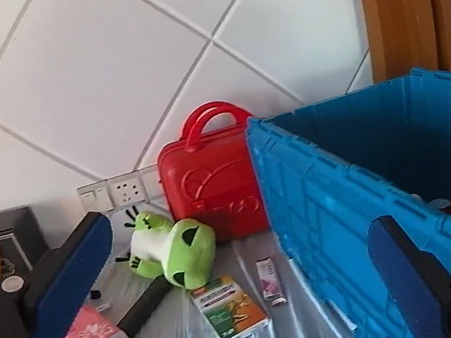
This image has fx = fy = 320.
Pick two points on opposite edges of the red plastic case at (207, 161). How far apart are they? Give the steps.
Real size: about 29.6 cm
Endpoints: (198, 108), (221, 242)
Apparent size = sqrt((221 - 198)^2 + (242 - 108)^2) = 136 px
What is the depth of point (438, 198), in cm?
58.3
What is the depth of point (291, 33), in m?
0.81
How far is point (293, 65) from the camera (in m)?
0.83
